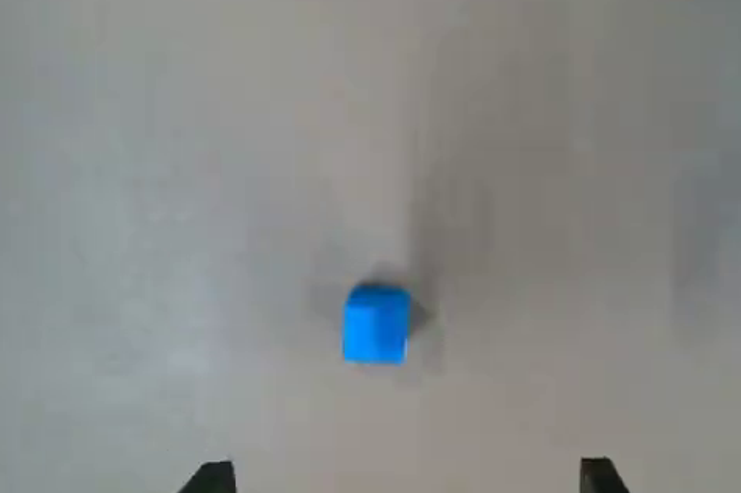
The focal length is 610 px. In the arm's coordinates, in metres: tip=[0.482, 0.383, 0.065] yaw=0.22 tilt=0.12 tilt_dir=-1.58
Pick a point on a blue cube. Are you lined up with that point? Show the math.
Blue cube: at (376, 309)
Going straight down, the gripper lands at: (428, 365)
Error right in the image ≈ -0.015 m
Error up in the image ≈ 0.027 m
Image right, in the arm's axes = (cos(yaw), sin(yaw)) = (cos(0.22), sin(0.22)) = (0.976, 0.218)
Image up, in the arm's axes = (-sin(yaw), cos(yaw)) = (-0.218, 0.976)
Move = error right * image right + error up * image up = -0.015 * (0.976, 0.218) + 0.027 * (-0.218, 0.976) = (-0.021, 0.023) m
Target = tip + move = (0.482, 0.383) + (-0.021, 0.023) = (0.461, 0.406) m
Length of the move = sqrt((-0.021)^2 + 0.023^2) = 0.031 m
Lined up (within 0.02 m)? 0.031 >= 0.02, so no
